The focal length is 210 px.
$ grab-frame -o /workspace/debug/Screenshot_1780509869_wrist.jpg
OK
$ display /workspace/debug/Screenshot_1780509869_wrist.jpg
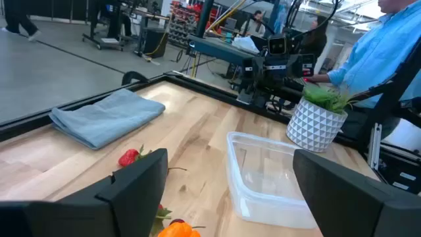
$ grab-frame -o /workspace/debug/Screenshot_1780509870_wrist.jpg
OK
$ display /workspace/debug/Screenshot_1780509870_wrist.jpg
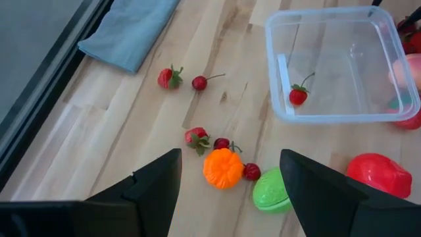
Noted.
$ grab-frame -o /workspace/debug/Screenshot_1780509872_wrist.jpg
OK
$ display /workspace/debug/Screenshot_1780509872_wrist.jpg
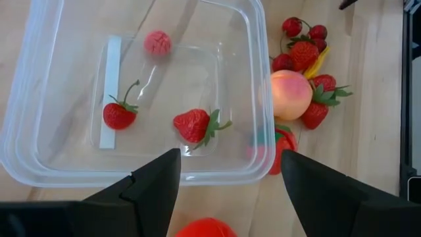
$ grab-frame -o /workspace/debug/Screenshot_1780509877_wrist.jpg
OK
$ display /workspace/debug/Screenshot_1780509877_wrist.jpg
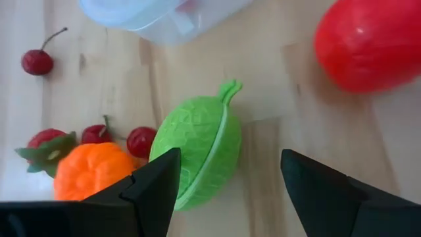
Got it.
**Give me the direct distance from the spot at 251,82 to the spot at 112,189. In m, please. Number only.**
0.11

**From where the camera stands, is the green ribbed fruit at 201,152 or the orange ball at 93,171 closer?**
green ribbed fruit

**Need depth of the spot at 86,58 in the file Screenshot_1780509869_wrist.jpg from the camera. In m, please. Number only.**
2.97

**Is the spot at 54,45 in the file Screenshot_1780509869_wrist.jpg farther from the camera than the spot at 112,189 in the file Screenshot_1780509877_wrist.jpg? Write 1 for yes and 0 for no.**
1

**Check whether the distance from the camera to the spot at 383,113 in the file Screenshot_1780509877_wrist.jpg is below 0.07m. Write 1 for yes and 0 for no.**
0

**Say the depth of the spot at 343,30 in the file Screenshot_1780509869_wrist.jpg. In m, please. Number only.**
3.16

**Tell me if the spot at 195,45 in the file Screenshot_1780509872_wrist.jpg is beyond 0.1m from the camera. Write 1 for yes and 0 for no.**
1

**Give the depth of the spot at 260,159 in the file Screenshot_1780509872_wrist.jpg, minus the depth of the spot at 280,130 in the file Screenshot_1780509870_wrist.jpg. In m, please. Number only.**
-0.16

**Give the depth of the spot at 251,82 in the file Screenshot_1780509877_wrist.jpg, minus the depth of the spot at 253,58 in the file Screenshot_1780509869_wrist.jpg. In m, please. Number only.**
-0.45

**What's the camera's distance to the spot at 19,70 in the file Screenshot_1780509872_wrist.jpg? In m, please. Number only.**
0.13

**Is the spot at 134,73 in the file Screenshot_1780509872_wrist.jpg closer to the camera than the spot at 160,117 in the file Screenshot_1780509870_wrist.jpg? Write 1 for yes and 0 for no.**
1

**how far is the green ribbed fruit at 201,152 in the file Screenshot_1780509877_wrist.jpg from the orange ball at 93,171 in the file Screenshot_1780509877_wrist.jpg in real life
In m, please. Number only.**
0.07

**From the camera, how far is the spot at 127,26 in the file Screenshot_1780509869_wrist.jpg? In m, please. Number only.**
3.87

